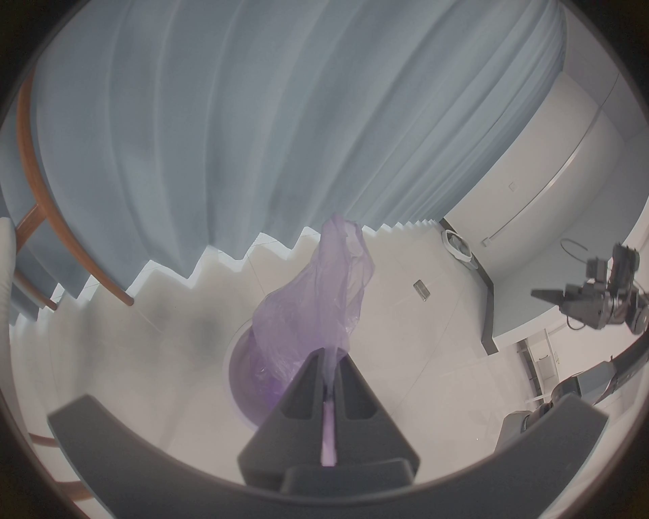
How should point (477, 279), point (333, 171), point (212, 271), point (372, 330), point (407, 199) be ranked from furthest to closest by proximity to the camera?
point (477, 279)
point (407, 199)
point (372, 330)
point (212, 271)
point (333, 171)

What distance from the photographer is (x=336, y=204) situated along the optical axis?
0.670 m

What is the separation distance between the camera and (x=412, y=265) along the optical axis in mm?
1061

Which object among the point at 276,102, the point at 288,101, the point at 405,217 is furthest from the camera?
the point at 405,217

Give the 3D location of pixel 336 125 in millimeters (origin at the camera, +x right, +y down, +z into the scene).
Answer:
(28, -314, 347)

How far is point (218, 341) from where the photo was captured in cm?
41.3

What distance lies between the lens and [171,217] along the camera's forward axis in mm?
273

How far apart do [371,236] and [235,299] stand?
817 mm

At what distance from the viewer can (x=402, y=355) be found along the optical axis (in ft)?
2.092

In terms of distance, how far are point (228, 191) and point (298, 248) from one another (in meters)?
0.405

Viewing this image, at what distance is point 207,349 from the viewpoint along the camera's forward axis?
1.266 ft

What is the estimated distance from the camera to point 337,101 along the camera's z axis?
0.308m

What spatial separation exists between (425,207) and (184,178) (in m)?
1.423

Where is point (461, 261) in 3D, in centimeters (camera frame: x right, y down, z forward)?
(142.9, 1.2, 155.0)

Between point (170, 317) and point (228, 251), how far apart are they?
0.265 meters

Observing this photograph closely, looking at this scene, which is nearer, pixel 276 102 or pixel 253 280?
pixel 276 102

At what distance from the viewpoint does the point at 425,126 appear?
0.490 metres

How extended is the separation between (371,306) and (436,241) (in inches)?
49.21

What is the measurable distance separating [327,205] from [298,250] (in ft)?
0.718

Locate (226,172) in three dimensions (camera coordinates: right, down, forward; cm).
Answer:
(-20.9, -18.7, 32.2)

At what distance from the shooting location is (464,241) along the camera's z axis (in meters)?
1.684

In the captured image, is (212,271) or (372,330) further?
(372,330)

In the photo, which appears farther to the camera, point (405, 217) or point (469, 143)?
point (405, 217)
